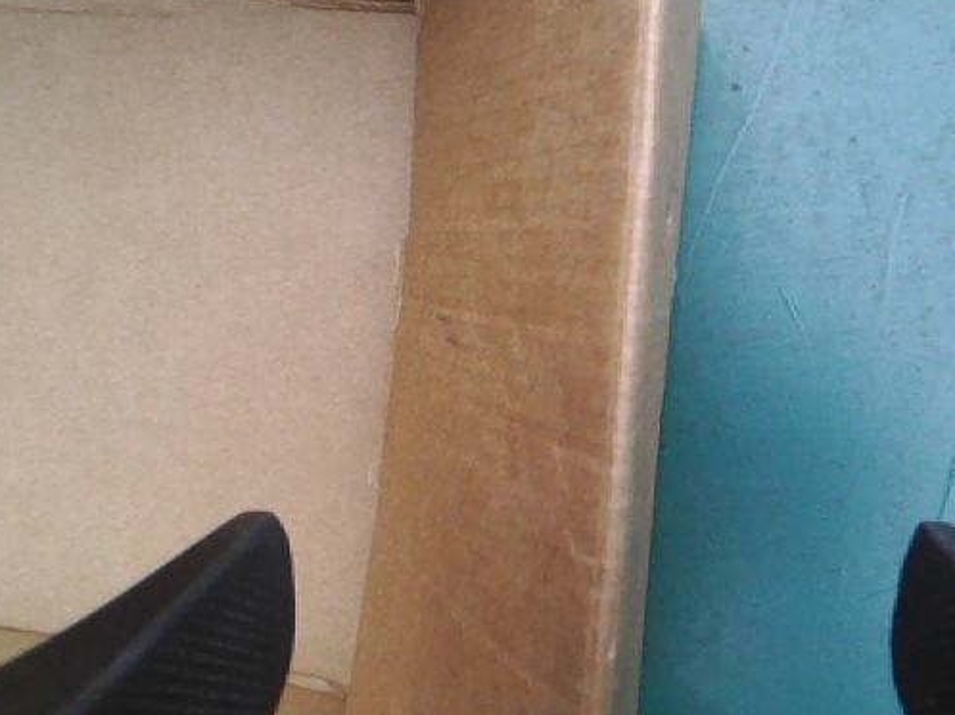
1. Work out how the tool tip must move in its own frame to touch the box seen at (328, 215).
left 7.0 centimetres, up 1.4 centimetres, forward 14.5 centimetres
